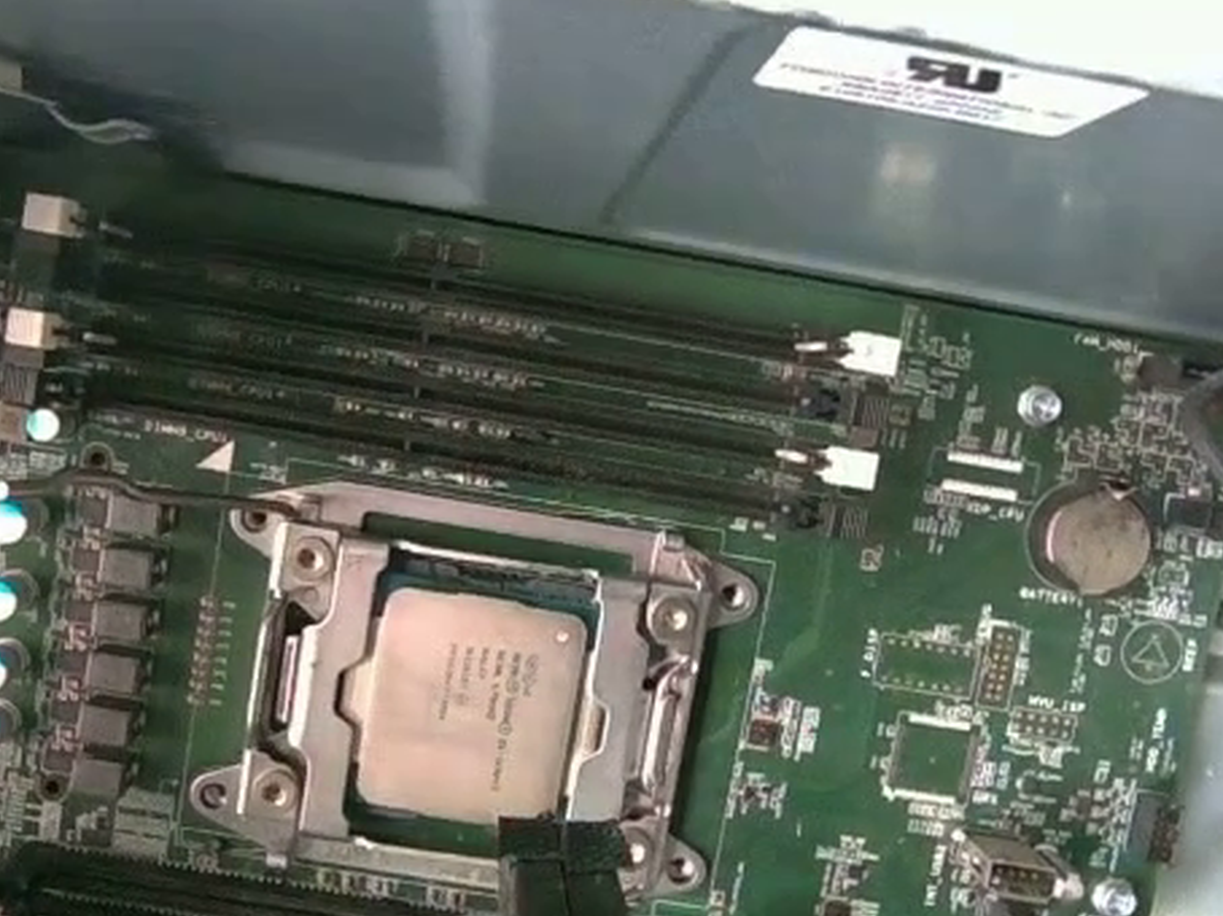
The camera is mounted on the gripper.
[INFO] required jaw opening for the cpu @ column 467, row 704: 0.044 m.
